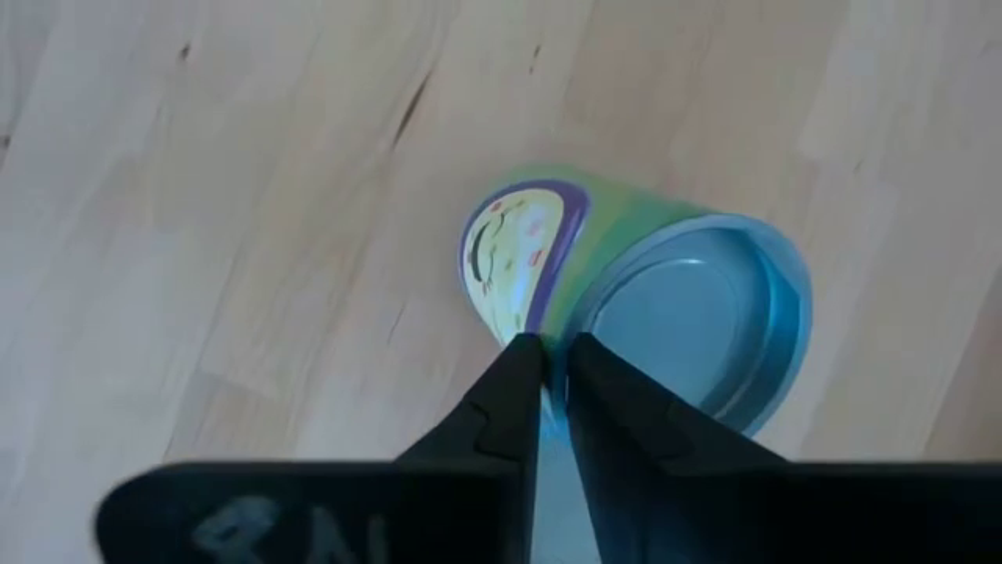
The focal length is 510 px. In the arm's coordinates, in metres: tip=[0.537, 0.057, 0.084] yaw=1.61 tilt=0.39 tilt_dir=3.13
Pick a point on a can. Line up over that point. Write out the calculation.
Can: at (611, 260)
Spot straight below the gripper: (523, 333)
Error right in the picture ≈ 0.013 m
Error up in the picture ≈ 0.023 m
Picture right, in the arm's axes = (cos(yaw), sin(yaw)) = (cos(1.61), sin(1.61)) = (-0.039, 0.999)
Picture up, in the arm's axes = (-sin(yaw), cos(yaw)) = (-0.999, -0.039)
Move = error right × picture right + error up × picture up = 0.013 × (-0.039, 0.999) + 0.023 × (-0.999, -0.039) = (-0.023, 0.012) m
Goal = tip + move = (0.537, 0.057) + (-0.023, 0.012) = (0.514, 0.069) m
Length of the move = √((-0.023)² + 0.012²) = 0.026 m
Lined up before the move (within 0.02 m)? 0.026 ≥ 0.02, so no
